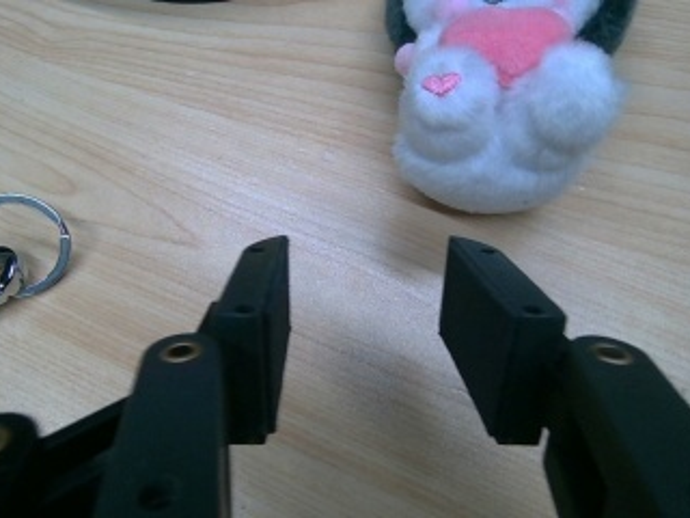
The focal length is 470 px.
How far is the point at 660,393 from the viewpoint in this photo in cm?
6.3

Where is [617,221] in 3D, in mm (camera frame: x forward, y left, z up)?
(149, -85, 12)

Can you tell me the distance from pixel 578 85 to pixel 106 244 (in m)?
0.136

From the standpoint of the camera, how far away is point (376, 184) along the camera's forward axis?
0.508 feet

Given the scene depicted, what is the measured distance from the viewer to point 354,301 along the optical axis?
136 millimetres

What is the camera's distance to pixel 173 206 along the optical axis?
15.1 cm

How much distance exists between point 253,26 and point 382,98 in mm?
66

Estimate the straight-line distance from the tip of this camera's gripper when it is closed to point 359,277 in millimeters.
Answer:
27

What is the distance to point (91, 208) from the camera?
15.0cm

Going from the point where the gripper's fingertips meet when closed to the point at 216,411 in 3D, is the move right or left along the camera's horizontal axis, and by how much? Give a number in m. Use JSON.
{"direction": "left", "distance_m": 0.021}

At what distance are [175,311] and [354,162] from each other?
0.075m

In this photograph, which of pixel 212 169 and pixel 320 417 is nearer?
pixel 320 417

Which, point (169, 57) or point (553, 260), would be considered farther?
point (169, 57)

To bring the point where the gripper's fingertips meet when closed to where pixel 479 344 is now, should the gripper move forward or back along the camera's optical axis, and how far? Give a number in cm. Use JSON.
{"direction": "back", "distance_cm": 2.6}

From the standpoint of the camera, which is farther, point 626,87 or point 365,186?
point 626,87

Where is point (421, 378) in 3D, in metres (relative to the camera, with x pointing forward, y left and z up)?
(0.126, -0.020, -0.032)

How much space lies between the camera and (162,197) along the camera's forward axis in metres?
0.152

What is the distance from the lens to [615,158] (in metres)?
0.160

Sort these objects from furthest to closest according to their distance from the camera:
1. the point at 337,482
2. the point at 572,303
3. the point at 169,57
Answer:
1. the point at 169,57
2. the point at 572,303
3. the point at 337,482

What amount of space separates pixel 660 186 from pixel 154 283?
0.163 meters

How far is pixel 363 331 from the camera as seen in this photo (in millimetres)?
132

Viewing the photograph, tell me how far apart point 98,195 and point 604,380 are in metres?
0.152

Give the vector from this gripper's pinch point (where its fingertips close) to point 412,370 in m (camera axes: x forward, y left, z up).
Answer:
(0.014, -0.013, -0.021)

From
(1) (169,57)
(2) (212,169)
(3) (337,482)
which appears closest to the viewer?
(3) (337,482)

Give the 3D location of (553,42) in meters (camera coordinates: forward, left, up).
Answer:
(0.111, -0.049, 0.051)

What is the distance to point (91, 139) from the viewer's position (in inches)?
6.45

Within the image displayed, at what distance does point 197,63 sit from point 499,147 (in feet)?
0.412
